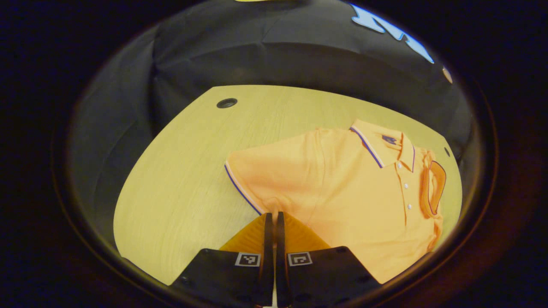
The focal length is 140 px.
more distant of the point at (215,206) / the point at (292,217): point at (215,206)
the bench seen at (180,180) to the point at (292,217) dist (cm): 17.2
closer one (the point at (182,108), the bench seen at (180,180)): bench seen at (180,180)
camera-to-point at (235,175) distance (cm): 16.5
